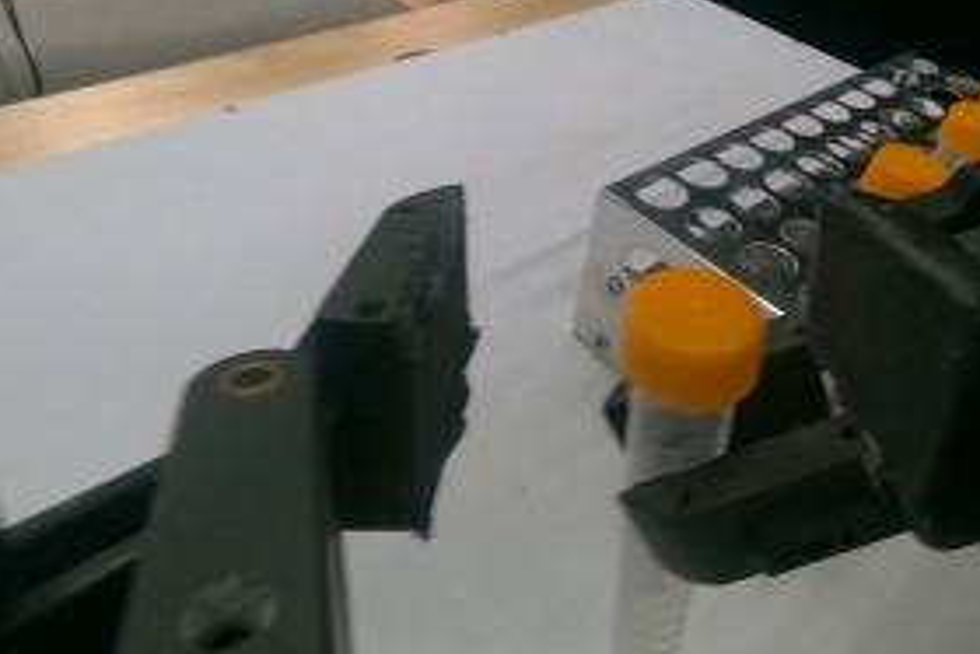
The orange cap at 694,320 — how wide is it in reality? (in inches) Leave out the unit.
0.8
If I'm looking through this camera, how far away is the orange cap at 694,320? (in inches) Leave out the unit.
4.4
